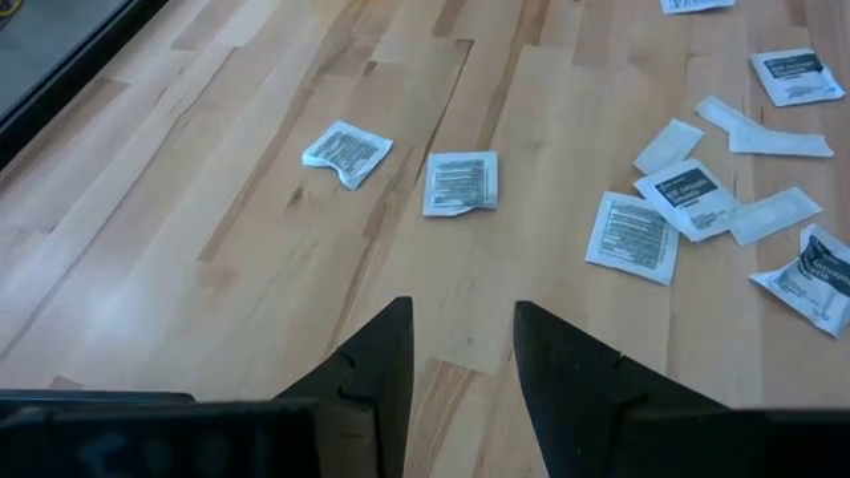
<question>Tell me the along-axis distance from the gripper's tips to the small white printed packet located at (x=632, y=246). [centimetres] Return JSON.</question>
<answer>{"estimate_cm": 15.5}</answer>
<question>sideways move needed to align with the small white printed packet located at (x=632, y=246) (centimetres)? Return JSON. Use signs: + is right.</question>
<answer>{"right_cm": 11.7}</answer>
